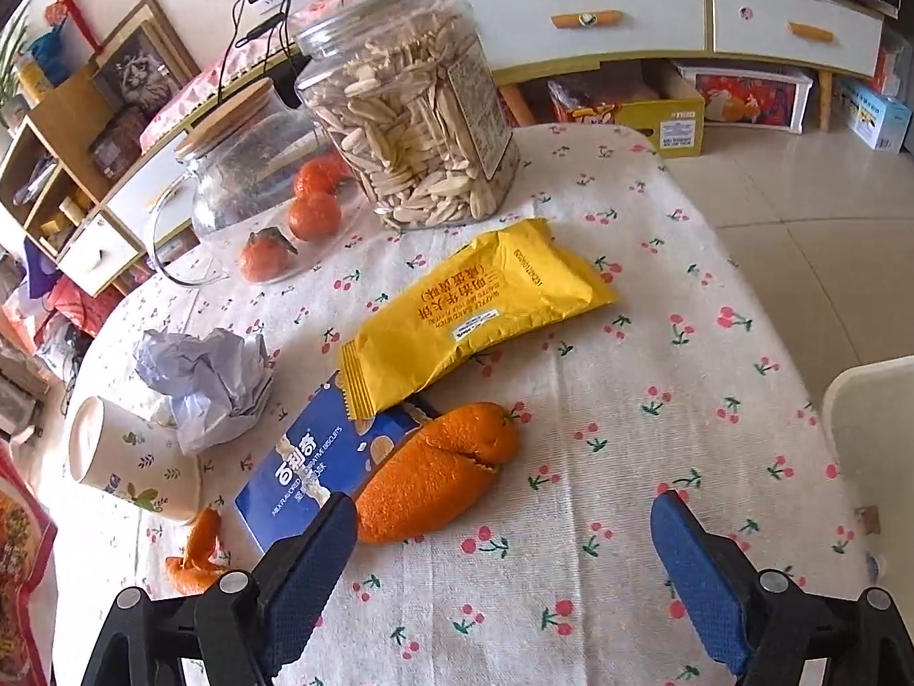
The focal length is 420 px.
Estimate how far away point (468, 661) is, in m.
0.134
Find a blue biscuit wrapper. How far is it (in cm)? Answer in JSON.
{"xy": [318, 460], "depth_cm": 16.9}
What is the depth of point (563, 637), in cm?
13.1
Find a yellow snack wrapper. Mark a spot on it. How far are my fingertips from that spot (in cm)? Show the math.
Where the fingertips would meet: pixel (509, 503), depth ≈ 12.9 cm
Yellow snack wrapper: pixel (473, 305), depth ≈ 19.6 cm
Ahead = object depth − fingertip depth = 19.6 − 12.9 = 6.7 cm
Right of the fingertips ≈ -1.7 cm
Down from the fingertips ≈ -7.6 cm
Distance = √(ahead² + right² + down²) = √(6.7² + (-1.7)² + (-7.6)²) = 10.3 cm
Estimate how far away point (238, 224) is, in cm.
22.3
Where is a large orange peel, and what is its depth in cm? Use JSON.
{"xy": [438, 474], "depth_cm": 15.1}
